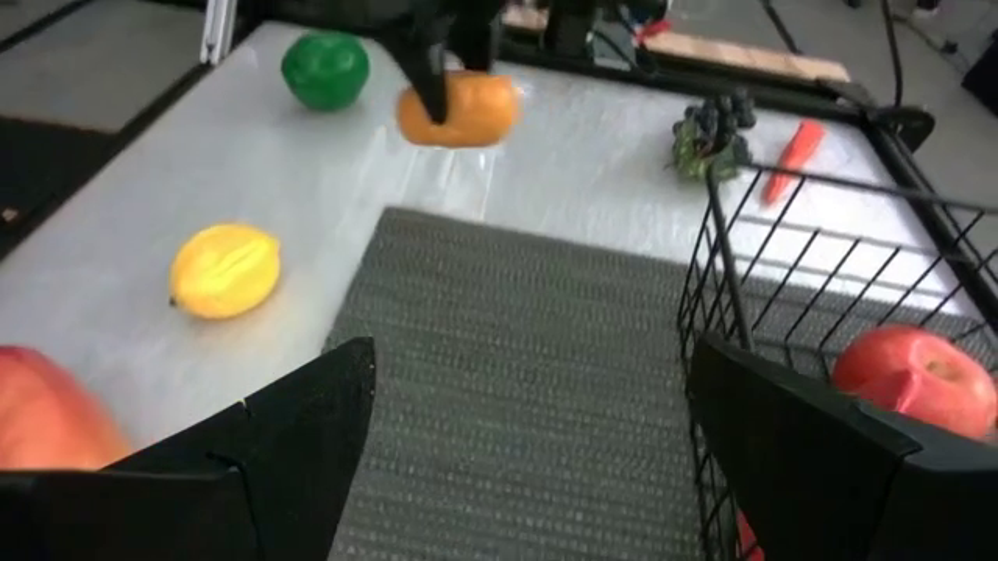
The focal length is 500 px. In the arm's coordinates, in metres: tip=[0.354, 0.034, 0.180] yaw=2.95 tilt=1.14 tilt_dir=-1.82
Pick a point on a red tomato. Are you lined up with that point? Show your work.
Red tomato: at (60, 435)
Going straight down, the gripper lands: below the image
Gap right in the image ≈ -0.188 m
Gap up in the image ≈ 0.039 m
Image right, in the arm's axes = (cos(yaw), sin(yaw)) = (cos(2.95), sin(2.95)) = (-0.982, 0.190)
Image up, in the arm's axes = (-sin(yaw), cos(yaw)) = (-0.190, -0.982)
Move = gap right × image right + gap up × image up = -0.188 × (-0.982, 0.190) + 0.039 × (-0.190, -0.982) = (0.177, -0.074) m
Goal = tip + move = (0.354, 0.034) + (0.177, -0.074) = (0.531, -0.040) m
Distance to move = √(0.177² + (-0.074)²) = 0.192 m
Lined up (within 0.02 m)? 0.192 ≥ 0.02, so no
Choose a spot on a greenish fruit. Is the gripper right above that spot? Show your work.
Greenish fruit: at (323, 64)
Going straight down, the gripper lands: below the image
Gap right in the image ≈ -0.151 m
Gap up in the image ≈ 0.388 m
Image right, in the arm's axes = (cos(yaw), sin(yaw)) = (cos(2.95), sin(2.95)) = (-0.982, 0.190)
Image up, in the arm's axes = (-sin(yaw), cos(yaw)) = (-0.190, -0.982)
Move = gap right × image right + gap up × image up = -0.151 × (-0.982, 0.190) + 0.388 × (-0.190, -0.982) = (0.075, -0.410) m
Goal = tip + move = (0.354, 0.034) + (0.075, -0.410) = (0.429, -0.376) m
Distance to move = √(0.075² + (-0.410)²) = 0.417 m
Lined up (within 0.02 m)? 0.417 ≥ 0.02, so no
